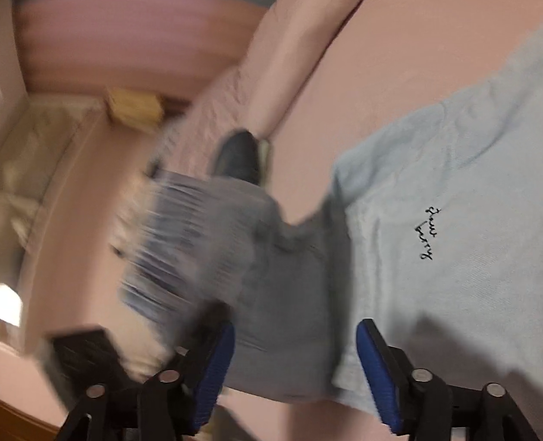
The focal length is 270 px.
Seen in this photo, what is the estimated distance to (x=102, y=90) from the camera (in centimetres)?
115.5

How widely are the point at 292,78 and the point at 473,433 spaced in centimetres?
54.3

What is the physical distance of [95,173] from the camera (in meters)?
1.306

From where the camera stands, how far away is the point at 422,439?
0.126 feet

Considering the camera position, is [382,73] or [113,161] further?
[113,161]

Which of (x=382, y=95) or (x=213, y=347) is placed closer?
(x=213, y=347)

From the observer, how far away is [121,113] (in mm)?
1314

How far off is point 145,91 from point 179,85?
19.9 cm

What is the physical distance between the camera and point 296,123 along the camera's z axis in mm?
424

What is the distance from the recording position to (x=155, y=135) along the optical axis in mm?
1442

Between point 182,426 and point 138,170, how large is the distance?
4.897ft

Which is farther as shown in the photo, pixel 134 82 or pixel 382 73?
pixel 134 82

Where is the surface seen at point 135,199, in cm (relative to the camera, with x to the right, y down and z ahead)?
(-69.5, -12.3, 123.0)

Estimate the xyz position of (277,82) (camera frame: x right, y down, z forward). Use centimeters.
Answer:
(0.5, -27.8, 48.2)

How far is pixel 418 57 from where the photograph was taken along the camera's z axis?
0.150 m

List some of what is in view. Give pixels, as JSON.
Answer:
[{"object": "legs", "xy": [492, 262]}]

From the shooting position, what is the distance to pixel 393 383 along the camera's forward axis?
2.47 inches

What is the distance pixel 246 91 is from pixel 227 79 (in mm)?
252
